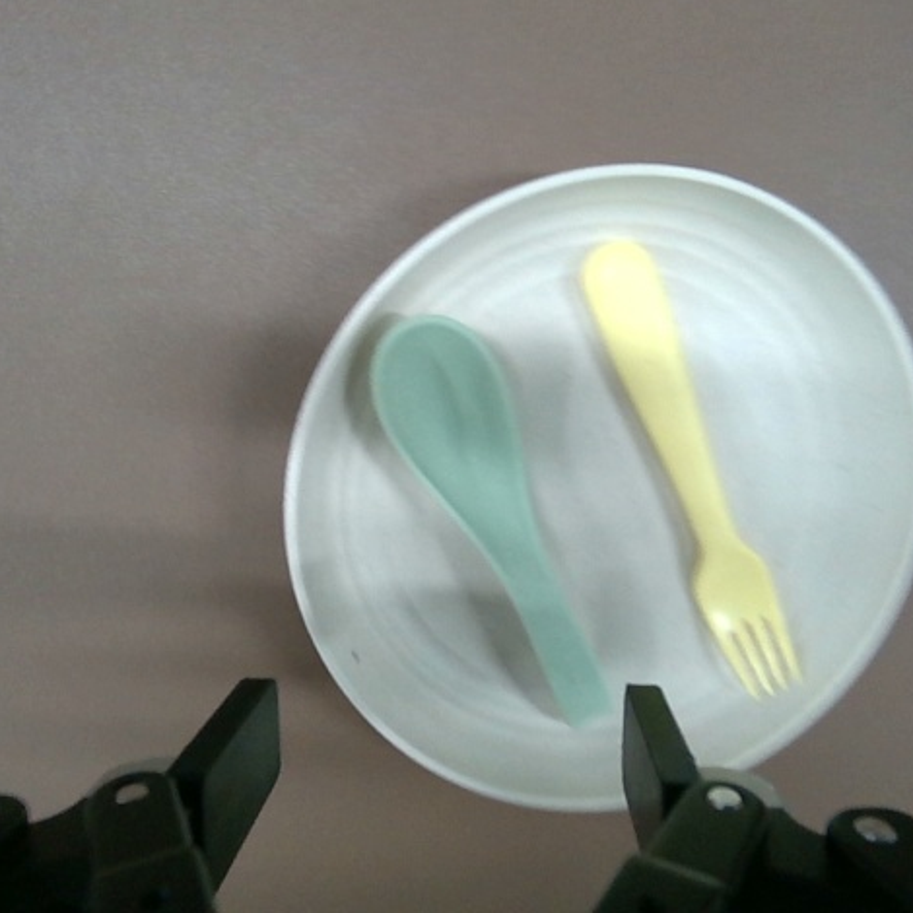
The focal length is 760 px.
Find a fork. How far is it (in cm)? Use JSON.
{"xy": [688, 459], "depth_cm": 24.5}
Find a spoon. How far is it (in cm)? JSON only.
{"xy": [490, 504], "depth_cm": 23.6}
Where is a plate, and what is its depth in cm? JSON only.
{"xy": [842, 352], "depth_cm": 24.7}
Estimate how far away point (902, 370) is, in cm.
23.9
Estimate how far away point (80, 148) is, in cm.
20.4
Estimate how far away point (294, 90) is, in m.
0.210
